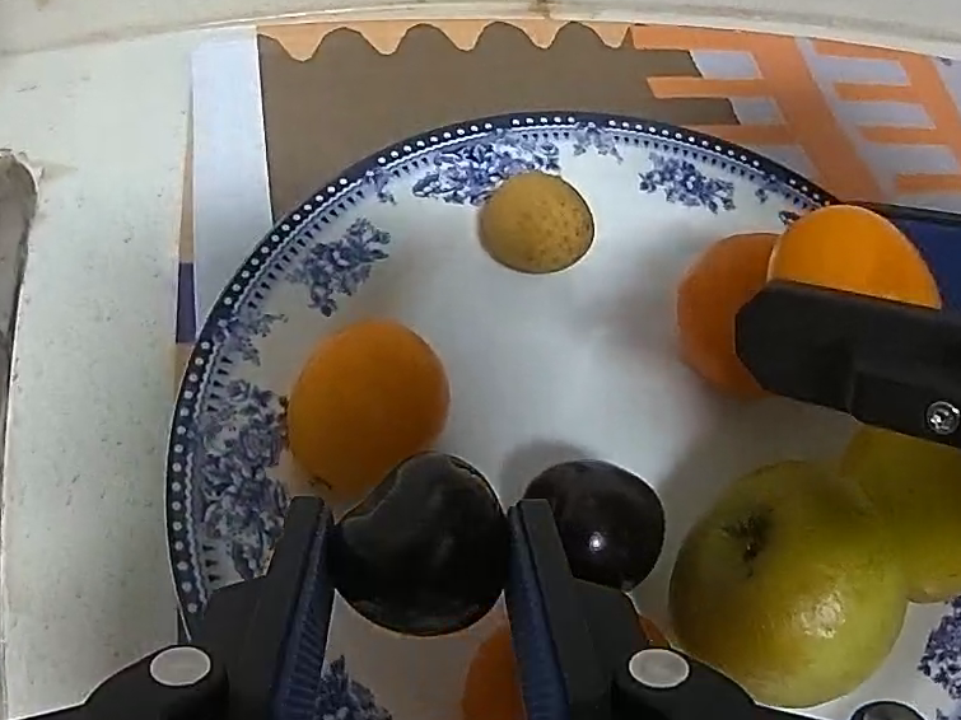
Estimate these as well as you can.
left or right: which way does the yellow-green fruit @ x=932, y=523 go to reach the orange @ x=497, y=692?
Left

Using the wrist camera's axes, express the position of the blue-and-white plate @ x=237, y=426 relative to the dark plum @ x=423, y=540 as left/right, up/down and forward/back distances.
3.9 cm to the left; 0.8 cm up; 5.6 cm forward

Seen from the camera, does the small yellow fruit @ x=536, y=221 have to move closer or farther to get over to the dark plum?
Closer

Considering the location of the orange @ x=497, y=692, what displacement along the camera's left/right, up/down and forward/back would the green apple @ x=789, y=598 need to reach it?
5.0 cm to the left; 1.6 cm down; 0.5 cm forward

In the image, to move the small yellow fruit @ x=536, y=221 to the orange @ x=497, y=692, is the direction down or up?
Down

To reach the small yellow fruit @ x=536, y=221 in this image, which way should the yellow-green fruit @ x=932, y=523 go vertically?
Up

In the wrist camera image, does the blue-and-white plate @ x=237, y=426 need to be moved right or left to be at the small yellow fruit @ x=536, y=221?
Right

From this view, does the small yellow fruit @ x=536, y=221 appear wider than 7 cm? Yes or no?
No

